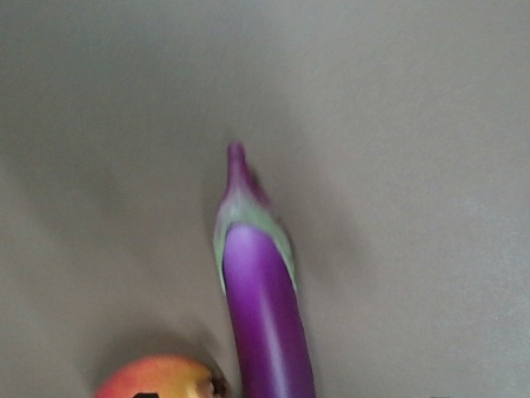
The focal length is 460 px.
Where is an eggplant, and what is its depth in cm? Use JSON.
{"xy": [272, 363], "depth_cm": 21.8}
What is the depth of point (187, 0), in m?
0.229
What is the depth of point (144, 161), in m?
0.246
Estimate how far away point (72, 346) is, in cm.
26.9
